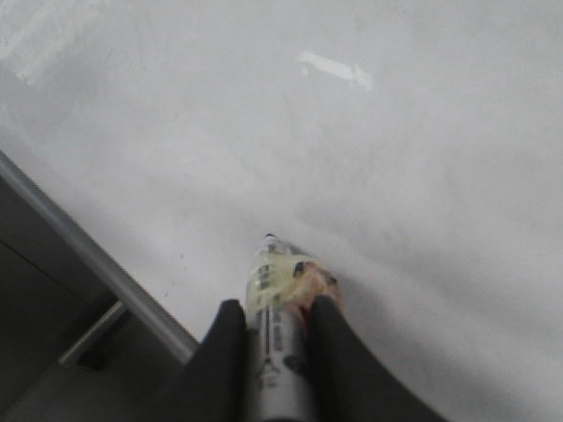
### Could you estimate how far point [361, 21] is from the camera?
About 18.8 cm.

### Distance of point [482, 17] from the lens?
About 16.2 cm.

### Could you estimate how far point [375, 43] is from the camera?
About 18.6 cm.

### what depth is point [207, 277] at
About 26.9 cm.

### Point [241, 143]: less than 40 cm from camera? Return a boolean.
True

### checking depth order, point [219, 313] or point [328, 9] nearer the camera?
Point [219, 313].

